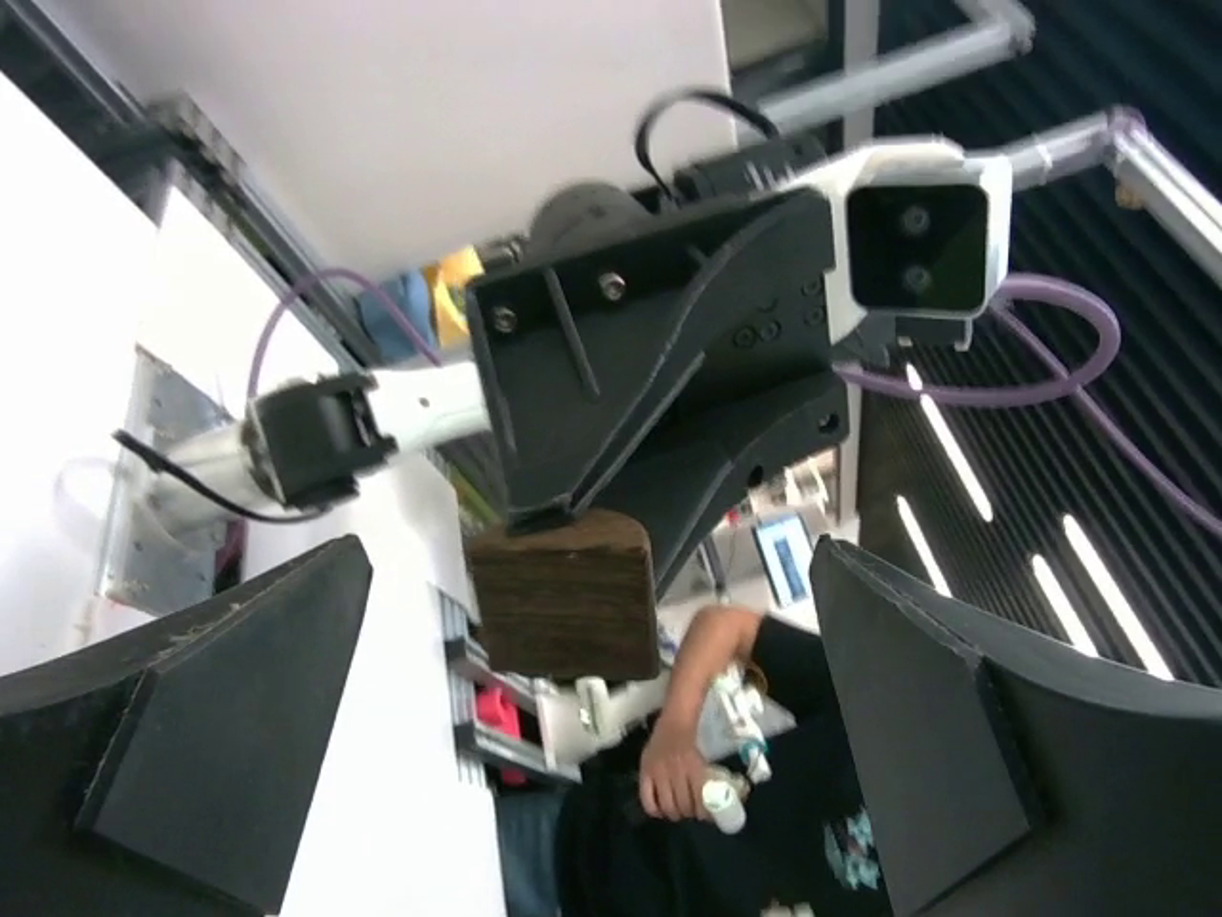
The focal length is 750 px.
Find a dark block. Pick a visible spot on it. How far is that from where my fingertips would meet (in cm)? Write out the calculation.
Where the fingertips would meet: pixel (584, 552), depth ≈ 14.9 cm
Dark block: pixel (564, 593), depth ≈ 14.2 cm
Ahead = object depth - fingertip depth = 14.2 - 14.9 = -0.7 cm
Right of the fingertips ≈ -0.4 cm
Down from the fingertips ≈ 0.7 cm
Total distance = √(ahead² + right² + down²) = √((-0.7)² + (-0.4)² + 0.7²) = 1.1 cm
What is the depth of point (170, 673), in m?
0.084
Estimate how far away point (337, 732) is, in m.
0.654
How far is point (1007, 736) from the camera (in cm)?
7.4
